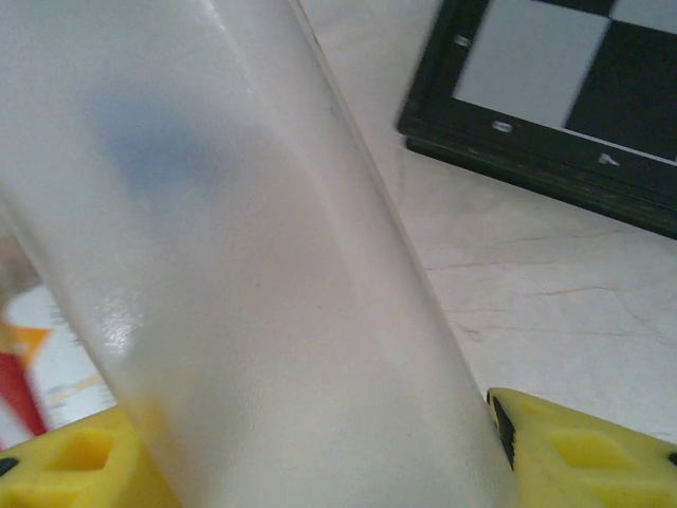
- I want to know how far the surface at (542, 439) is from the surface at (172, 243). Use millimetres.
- Roughly 65 millimetres in a straight line.
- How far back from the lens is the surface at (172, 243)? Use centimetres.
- Close to 6.3 centimetres.
